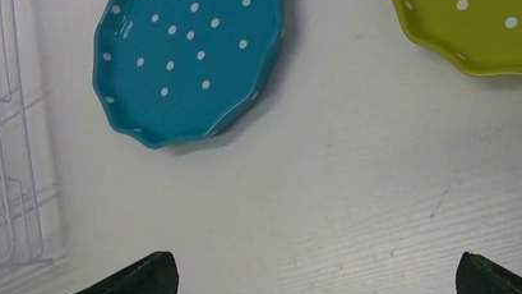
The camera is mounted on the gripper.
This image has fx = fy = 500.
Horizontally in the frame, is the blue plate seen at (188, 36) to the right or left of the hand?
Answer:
left
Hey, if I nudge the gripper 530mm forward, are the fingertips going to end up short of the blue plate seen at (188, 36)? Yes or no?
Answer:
No
